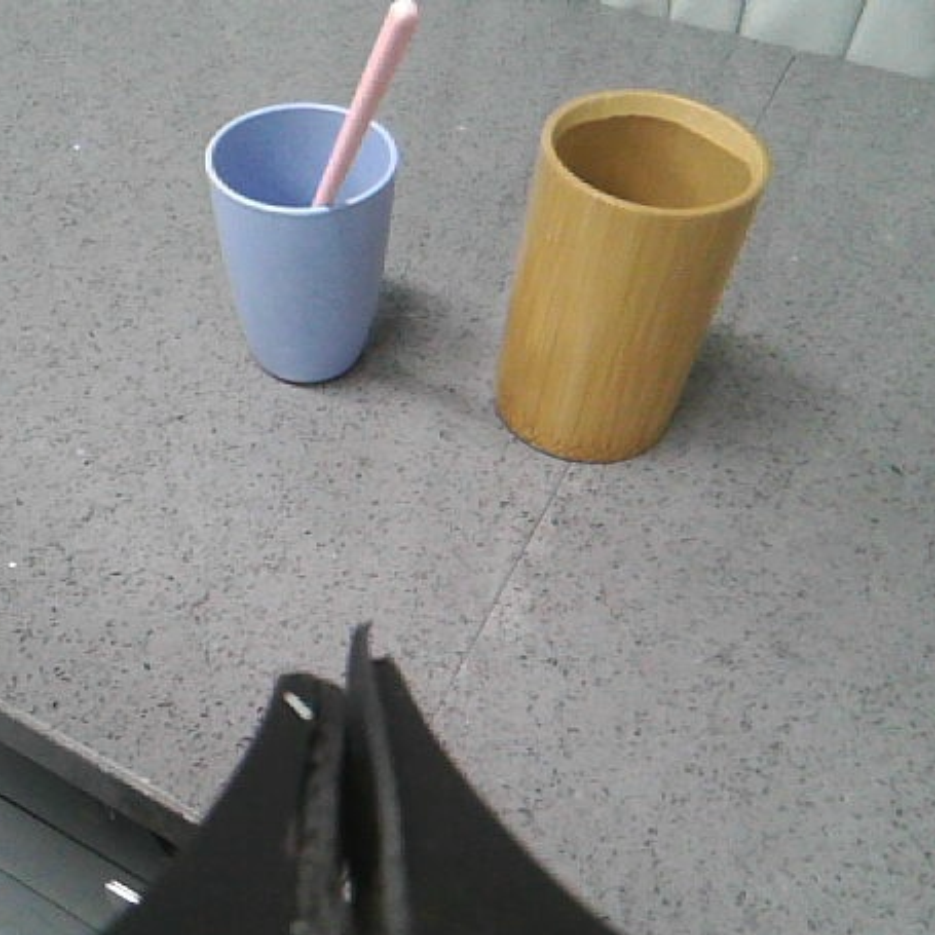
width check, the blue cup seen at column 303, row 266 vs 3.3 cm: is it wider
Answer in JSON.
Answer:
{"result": true}
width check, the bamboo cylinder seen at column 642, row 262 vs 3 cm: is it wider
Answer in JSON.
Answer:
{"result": true}
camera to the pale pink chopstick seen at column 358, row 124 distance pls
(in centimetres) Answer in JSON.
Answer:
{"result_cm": 34.2}
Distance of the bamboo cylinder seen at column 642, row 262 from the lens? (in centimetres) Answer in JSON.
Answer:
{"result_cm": 35.8}
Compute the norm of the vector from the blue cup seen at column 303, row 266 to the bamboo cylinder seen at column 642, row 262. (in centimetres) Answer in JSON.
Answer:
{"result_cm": 13.1}
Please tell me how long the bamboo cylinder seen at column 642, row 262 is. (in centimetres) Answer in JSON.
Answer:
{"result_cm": 14.8}
